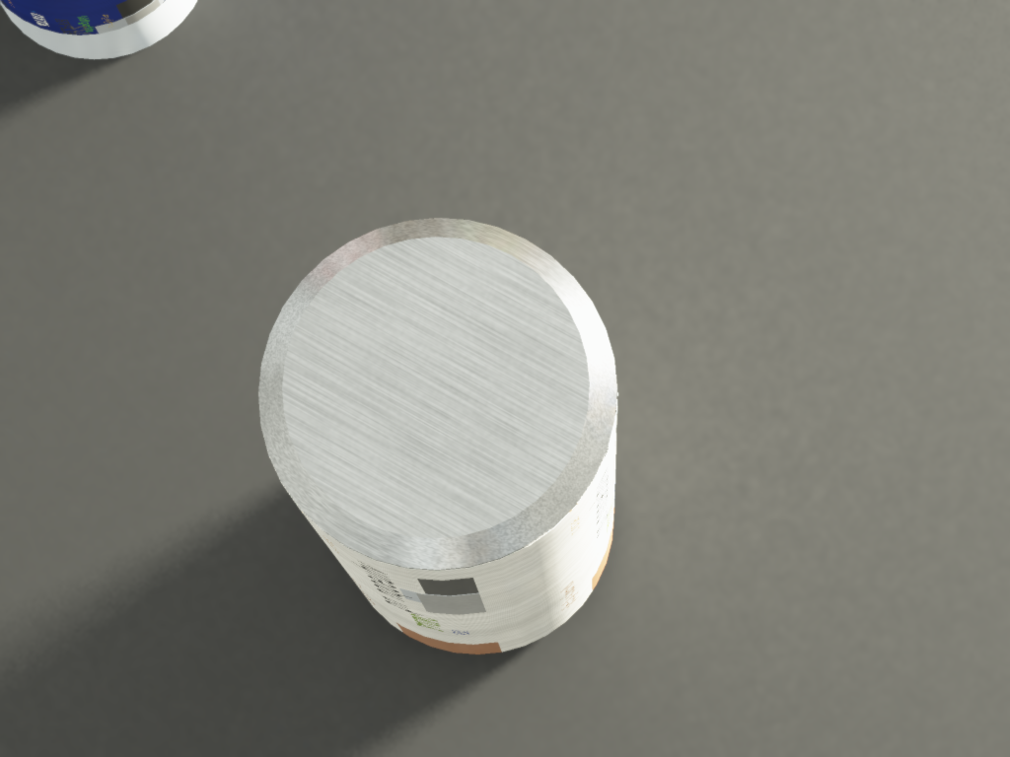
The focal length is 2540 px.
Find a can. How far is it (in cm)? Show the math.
Position in the image: (449, 429)
Edge pixels: (319, 534), (602, 322)
Size in pixels = √((602 − 319)² + (534 − 322)²) = 354 px
True size ≈ 5.2 cm
Distance from the camera = focal length × true size / size in pixels = 2540 × 5.2 / 354 = 37.3 cm
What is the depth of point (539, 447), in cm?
36.8
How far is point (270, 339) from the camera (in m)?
0.38
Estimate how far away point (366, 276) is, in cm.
37.5
